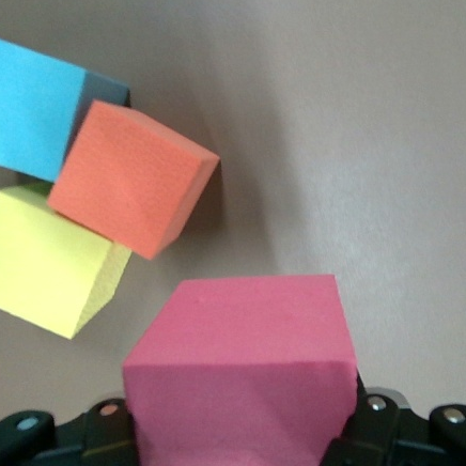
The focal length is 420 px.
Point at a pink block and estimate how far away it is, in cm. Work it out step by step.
Pixel: (242, 372)
Endpoints: (124, 375), (356, 369)
Span in the image = sqrt((356 - 124)**2 + (375 - 369)**2) = 232 px
True span ~ 5.8 cm
Depth = focal length * true span / span in the image = 420 * 5.8 / 232 = 10.5 cm
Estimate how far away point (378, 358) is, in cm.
28.5
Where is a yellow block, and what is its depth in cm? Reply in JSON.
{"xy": [40, 267], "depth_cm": 21.4}
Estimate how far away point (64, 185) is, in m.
0.20
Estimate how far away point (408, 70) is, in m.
0.26
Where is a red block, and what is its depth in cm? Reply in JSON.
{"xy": [133, 180], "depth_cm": 20.4}
